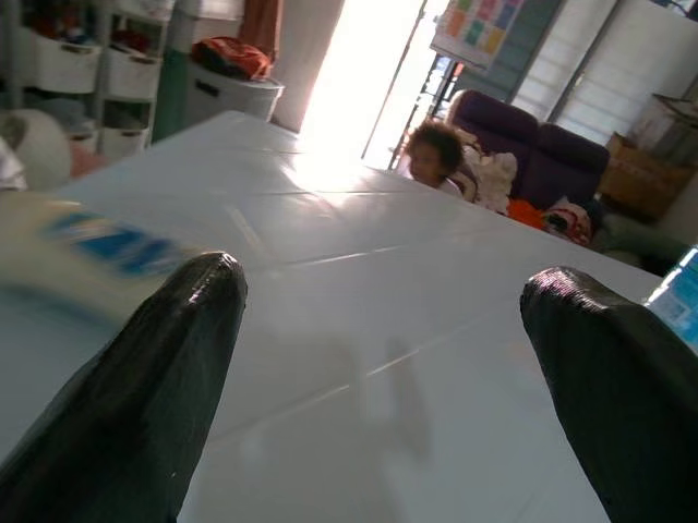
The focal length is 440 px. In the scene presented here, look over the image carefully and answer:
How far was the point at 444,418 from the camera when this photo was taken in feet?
0.81

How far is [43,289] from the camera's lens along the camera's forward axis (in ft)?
0.69

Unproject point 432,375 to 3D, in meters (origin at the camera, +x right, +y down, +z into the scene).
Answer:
(0.052, 0.073, 0.275)

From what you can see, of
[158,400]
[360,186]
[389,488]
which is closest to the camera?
[158,400]

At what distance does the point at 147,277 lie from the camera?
203 millimetres

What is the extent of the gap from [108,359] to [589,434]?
7.9cm

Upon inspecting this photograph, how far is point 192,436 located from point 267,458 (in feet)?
0.41

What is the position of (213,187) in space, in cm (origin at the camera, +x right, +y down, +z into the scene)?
(-12.1, -6.2, 39.5)

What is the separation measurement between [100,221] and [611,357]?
22.5cm

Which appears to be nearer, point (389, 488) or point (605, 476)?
point (605, 476)

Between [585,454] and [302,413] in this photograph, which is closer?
[585,454]

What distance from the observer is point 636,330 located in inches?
2.73

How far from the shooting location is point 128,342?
6.4 cm

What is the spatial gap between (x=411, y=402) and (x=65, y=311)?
0.605 feet

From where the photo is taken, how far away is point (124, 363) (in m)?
0.06

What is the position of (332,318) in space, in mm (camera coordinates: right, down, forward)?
(-11, 40, 289)

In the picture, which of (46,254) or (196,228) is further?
(196,228)

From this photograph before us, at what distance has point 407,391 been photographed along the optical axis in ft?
0.83

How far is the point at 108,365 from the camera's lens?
0.200 ft

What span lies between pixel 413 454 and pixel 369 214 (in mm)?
299

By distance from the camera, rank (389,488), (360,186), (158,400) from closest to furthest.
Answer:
1. (158,400)
2. (389,488)
3. (360,186)

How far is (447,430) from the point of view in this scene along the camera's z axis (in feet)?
0.78

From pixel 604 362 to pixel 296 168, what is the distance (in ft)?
1.57
